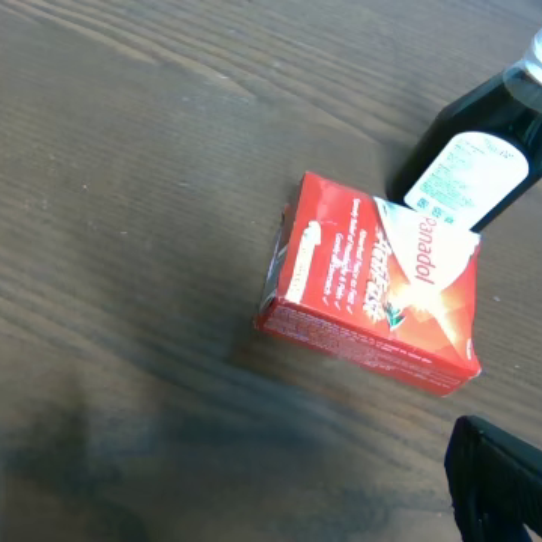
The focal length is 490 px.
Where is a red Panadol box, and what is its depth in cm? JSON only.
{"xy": [369, 292], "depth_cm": 19.5}
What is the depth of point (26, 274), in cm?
20.7
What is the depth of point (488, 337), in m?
0.23
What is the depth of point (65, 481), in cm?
17.1
